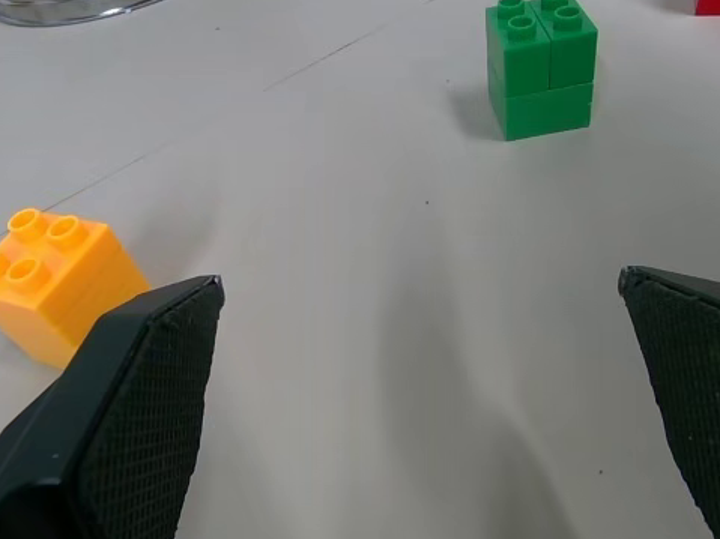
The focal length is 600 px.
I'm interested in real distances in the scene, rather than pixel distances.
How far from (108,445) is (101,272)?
0.102 m

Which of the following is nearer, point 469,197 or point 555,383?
point 555,383

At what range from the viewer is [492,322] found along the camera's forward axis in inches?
6.03

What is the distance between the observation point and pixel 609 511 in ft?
0.378

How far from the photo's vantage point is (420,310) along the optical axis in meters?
0.161

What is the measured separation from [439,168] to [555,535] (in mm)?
123

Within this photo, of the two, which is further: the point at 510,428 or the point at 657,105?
the point at 657,105

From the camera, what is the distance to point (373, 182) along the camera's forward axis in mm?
203

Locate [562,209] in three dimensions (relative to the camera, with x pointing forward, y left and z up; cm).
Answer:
(17.9, -6.2, 1.8)

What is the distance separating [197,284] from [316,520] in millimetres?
62

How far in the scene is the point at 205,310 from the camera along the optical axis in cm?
9.4

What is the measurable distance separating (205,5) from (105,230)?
0.237 meters

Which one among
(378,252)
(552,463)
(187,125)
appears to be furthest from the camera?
(187,125)

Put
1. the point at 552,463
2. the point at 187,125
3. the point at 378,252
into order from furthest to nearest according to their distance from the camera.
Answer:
1. the point at 187,125
2. the point at 378,252
3. the point at 552,463

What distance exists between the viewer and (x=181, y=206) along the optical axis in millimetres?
211

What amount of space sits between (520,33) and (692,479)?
140 mm

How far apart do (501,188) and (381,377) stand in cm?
7.8

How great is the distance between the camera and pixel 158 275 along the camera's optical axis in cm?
19.0

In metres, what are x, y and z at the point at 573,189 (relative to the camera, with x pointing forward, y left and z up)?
(0.183, -0.067, 0.025)

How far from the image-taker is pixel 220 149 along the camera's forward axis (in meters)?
0.232

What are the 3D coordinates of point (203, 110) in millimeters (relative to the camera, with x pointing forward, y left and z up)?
(253, 67, 68)

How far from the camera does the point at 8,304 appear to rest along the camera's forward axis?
0.144m

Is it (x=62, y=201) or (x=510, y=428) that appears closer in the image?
(x=510, y=428)
